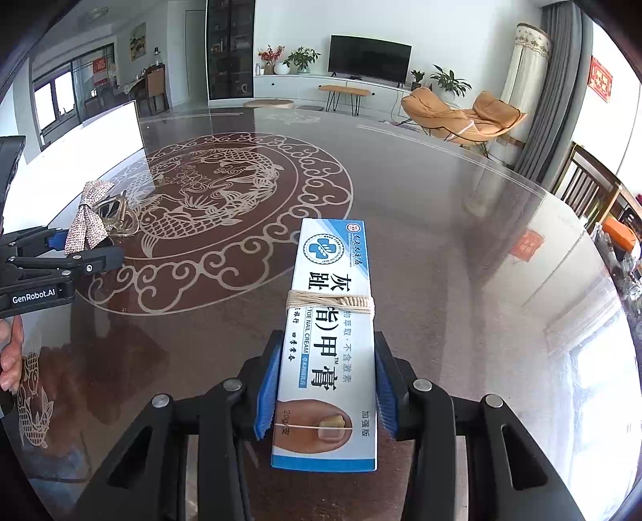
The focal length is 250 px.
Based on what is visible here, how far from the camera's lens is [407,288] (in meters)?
0.188

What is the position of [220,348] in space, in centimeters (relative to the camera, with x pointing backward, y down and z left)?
(-14.4, 4.9, 6.8)

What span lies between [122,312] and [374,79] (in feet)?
11.040

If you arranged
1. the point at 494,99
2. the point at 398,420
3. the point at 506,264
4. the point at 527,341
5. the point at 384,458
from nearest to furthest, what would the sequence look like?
the point at 398,420, the point at 384,458, the point at 527,341, the point at 506,264, the point at 494,99

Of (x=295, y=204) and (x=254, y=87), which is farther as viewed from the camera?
(x=254, y=87)

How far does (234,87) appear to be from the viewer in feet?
8.677

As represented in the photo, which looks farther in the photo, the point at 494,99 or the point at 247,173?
the point at 494,99

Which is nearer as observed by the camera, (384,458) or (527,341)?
(384,458)

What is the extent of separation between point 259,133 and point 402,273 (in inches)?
14.54

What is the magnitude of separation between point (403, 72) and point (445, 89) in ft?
1.808

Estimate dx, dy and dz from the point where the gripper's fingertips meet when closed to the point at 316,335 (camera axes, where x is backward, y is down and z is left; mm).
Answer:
(9, -5, 5)

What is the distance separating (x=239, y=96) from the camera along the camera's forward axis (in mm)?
2747

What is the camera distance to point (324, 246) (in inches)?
6.27

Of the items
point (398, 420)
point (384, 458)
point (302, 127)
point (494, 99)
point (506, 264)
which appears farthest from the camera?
point (494, 99)

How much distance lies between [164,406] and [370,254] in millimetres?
184

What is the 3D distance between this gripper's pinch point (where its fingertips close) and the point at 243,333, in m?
0.060

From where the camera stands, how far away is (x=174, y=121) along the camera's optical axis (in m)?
0.503

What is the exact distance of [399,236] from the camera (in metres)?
0.227

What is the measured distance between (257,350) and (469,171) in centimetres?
45.6

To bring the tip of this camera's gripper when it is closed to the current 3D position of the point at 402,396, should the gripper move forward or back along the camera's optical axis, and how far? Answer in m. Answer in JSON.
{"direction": "back", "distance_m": 0.053}

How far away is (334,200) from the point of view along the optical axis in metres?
0.255

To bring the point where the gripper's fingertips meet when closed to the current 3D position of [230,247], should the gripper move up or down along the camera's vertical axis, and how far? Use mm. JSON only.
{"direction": "up", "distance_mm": 58}

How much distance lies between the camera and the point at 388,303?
7.00 inches

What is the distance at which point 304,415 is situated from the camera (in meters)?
0.093

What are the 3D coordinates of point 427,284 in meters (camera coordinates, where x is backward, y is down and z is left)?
(-0.192, 0.010, -0.085)

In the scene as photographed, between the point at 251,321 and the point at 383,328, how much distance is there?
0.298ft

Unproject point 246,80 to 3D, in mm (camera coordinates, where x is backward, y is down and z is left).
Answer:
(-2541, -2727, 1105)
